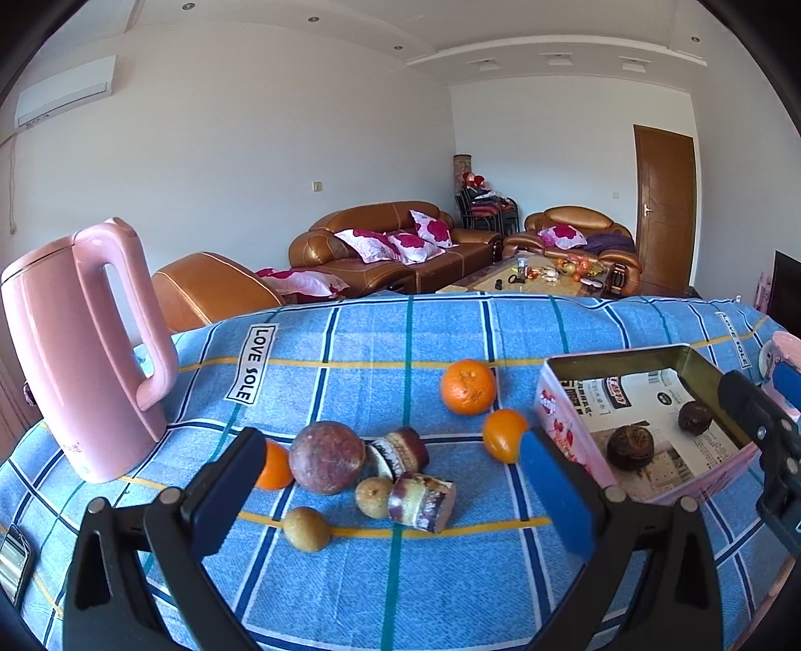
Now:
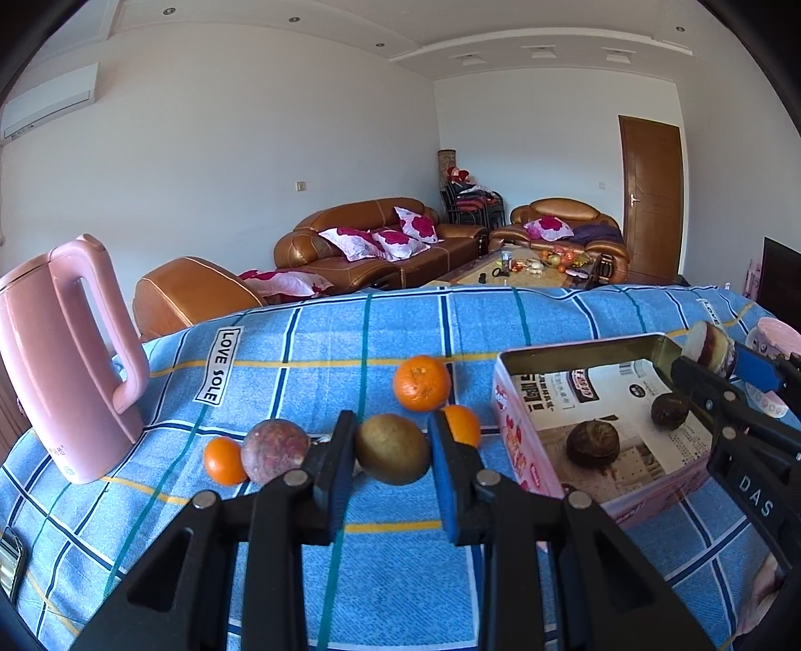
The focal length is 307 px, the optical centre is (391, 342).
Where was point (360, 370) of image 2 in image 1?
[404, 372]
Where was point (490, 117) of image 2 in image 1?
[506, 124]
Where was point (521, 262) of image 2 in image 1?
[537, 270]
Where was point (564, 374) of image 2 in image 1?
[600, 381]
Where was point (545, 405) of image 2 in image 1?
[584, 410]
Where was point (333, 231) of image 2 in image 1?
[349, 232]
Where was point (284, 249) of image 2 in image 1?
[299, 248]
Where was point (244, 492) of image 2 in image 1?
[288, 496]
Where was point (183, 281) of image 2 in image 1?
[199, 277]
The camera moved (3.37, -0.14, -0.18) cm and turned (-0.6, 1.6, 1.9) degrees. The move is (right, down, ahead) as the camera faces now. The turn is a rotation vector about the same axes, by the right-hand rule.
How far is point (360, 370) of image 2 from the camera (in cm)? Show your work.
Match in image 1: (404, 372)
Lens distortion: small
Corrected for the turn = (404, 372) rotated by (0.6, -1.6, -1.9) degrees = (396, 368)
Disparity in x = 396 - 360 = 36 px
Pixels from centre = 396 - 391 = 5 px
Depth = (focal length * move right - pixels from centre * move ahead) / disparity = (307 * 3.37 - 5 * (-0.18)) / 36 = (1034.59 - (-0.9)) / 36 = 1035.49 / 36 = 28.8 cm
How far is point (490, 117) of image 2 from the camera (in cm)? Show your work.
Match in image 1: (506, 124)
Lens distortion: too large to triangulate
Depth: about 326.2 cm
